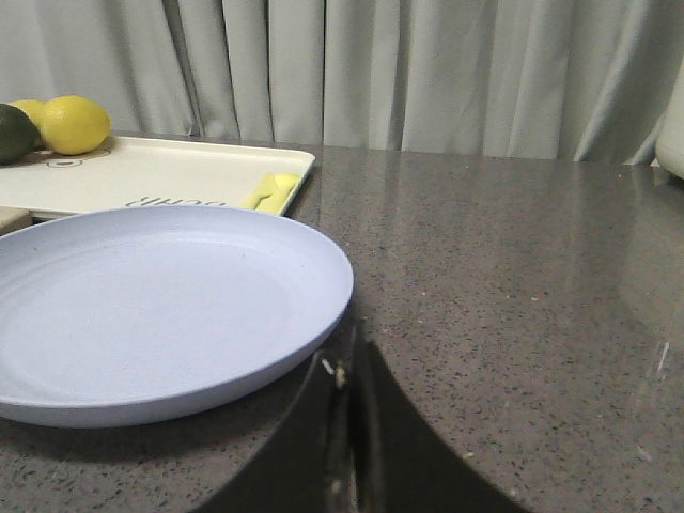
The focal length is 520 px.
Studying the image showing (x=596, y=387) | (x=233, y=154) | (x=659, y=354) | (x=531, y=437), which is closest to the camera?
(x=531, y=437)

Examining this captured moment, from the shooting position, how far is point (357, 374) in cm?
9.9

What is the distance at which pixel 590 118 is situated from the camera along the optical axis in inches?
28.07

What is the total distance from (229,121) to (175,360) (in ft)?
1.806

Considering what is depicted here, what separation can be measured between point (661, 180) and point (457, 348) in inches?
19.70

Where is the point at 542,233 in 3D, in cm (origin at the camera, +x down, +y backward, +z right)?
(-0.9, -46.9, 18.1)

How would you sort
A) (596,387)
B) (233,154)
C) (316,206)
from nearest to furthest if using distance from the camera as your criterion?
(596,387), (316,206), (233,154)

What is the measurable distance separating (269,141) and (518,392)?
57.7 cm

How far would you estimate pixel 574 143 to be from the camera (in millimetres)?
735

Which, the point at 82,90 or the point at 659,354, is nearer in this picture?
the point at 659,354

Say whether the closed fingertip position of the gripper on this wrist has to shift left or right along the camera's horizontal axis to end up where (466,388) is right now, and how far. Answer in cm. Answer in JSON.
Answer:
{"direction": "right", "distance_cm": 6.1}

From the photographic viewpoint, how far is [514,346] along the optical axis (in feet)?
0.993

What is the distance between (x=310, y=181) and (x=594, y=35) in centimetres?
41.5

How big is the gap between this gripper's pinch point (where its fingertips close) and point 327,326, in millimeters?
135

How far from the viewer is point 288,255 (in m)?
0.363

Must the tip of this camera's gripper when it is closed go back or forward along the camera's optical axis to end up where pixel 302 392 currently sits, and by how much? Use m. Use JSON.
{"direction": "back", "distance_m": 0.024}

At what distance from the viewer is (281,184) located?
536 mm

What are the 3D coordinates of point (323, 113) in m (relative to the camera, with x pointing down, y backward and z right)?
(-0.185, -0.747, -0.022)

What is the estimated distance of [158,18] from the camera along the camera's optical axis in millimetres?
689

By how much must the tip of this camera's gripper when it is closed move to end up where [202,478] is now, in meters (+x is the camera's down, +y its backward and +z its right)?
(0.060, -0.093, -0.057)

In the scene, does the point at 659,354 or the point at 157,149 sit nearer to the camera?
the point at 659,354

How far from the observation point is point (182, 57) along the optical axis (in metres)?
0.724

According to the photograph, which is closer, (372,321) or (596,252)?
(372,321)

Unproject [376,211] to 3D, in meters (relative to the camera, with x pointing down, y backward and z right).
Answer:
(-0.032, -0.507, 0.037)

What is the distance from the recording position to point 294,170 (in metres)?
0.613

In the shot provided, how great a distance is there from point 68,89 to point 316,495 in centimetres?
83.4
